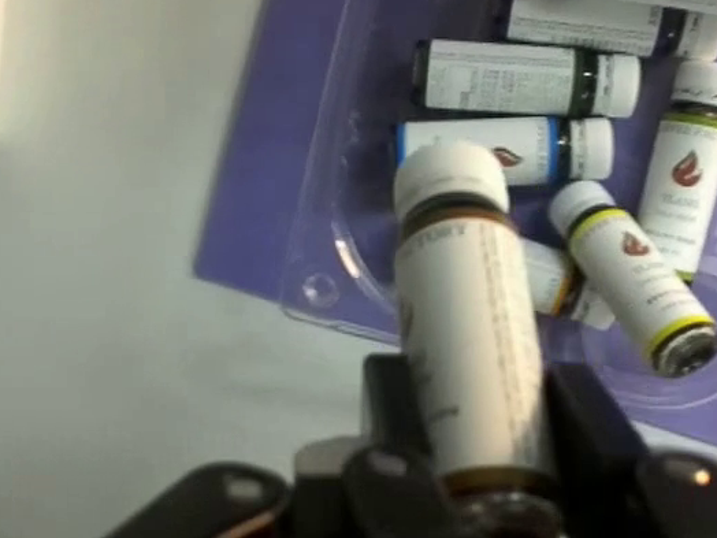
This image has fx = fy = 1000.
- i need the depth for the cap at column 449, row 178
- 205 millimetres
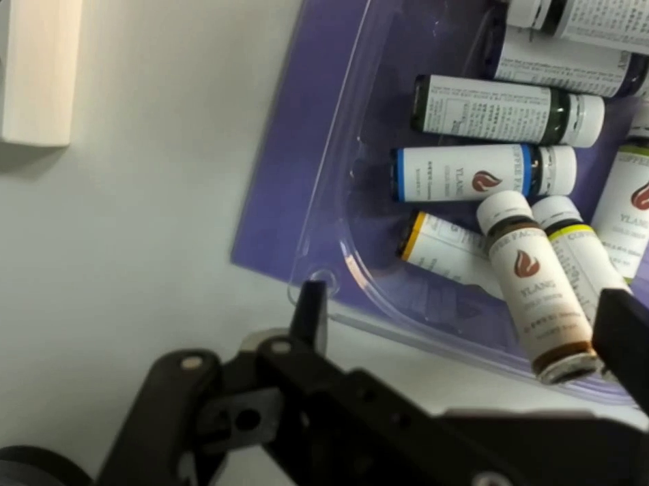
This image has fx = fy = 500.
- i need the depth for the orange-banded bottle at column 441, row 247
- 216 millimetres
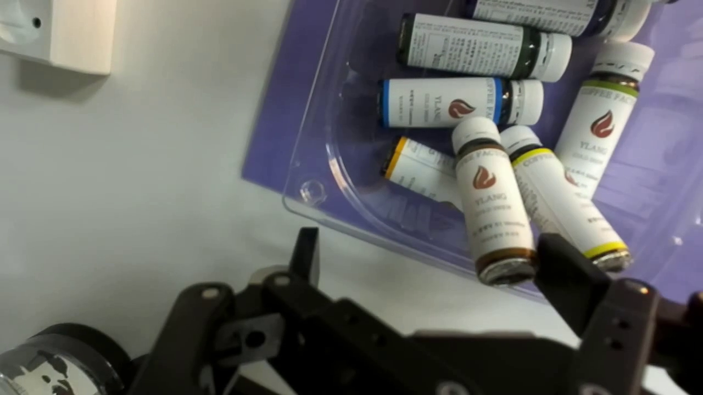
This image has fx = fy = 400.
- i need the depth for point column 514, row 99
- 190 millimetres
